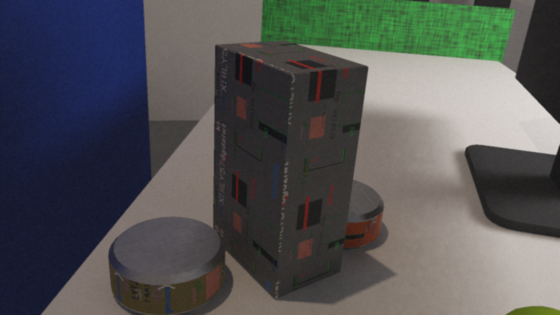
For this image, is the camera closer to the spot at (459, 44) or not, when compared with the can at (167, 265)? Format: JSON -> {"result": false}
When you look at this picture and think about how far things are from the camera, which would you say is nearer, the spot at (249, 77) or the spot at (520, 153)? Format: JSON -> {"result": "spot at (249, 77)"}
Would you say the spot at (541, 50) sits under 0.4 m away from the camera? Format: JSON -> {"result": false}
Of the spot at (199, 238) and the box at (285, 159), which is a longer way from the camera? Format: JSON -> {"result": "spot at (199, 238)"}
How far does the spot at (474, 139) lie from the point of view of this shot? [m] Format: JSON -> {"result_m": 0.720}
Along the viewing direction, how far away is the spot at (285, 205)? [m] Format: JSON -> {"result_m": 0.331}
